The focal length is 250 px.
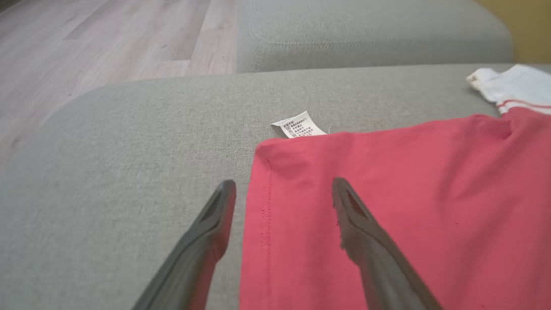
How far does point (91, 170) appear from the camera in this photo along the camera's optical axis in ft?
0.663

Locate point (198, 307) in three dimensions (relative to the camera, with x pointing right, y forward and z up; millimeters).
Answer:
(-21, 65, -42)

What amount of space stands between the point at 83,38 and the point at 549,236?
5.719 ft

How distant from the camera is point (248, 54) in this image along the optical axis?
46.8 centimetres

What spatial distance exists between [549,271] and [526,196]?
47mm

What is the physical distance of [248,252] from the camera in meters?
0.145

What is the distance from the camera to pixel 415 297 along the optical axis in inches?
2.20

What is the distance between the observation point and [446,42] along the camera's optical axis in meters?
0.435

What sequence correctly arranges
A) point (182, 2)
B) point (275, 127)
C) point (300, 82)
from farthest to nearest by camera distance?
point (182, 2), point (300, 82), point (275, 127)

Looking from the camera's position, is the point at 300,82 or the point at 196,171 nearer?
the point at 196,171

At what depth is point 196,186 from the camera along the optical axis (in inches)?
7.14

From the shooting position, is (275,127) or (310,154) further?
(275,127)

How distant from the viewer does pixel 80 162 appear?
211mm

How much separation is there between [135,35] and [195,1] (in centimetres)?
53.1

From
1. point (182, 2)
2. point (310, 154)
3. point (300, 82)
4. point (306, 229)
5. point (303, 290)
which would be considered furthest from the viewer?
point (182, 2)

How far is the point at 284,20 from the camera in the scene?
1.507 feet

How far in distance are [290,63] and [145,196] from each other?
0.342 metres

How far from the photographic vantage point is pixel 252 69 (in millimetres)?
464

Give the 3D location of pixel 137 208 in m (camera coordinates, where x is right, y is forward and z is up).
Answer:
(-0.097, 0.172, -0.038)

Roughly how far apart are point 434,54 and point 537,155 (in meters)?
0.344

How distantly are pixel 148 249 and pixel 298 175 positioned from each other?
107mm

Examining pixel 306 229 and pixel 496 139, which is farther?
pixel 496 139

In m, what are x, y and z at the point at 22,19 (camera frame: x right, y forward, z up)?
(-1.595, 1.518, 0.859)
